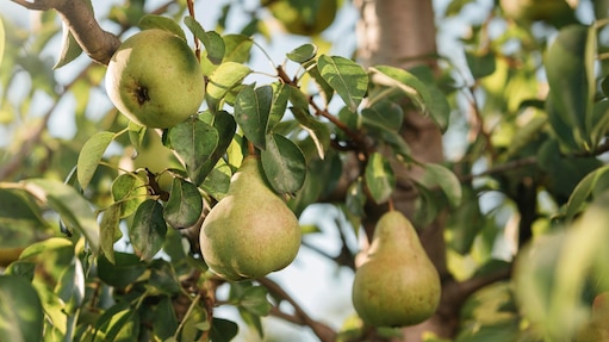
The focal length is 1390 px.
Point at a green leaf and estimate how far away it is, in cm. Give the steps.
Location: (572, 79)
Opposite edges: (570, 26), (580, 147)
Apparent size = sqrt((580 - 570)^2 + (147 - 26)^2) = 121 px
Actual size: about 7.1 cm
Distance from the camera = focal length * actual size / apparent size = 1390 * 7.1 / 121 = 81.6 cm
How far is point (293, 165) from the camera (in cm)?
100.9
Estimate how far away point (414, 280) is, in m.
1.16
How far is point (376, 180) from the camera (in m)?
1.14
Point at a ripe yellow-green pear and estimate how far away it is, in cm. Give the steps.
Location: (249, 229)
Opposite edges: (241, 279), (258, 160)
Apparent size = sqrt((258 - 241)^2 + (279 - 160)^2) = 120 px
Actual size: about 8.6 cm
Distance from the camera = focal length * actual size / apparent size = 1390 * 8.6 / 120 = 99.6 cm
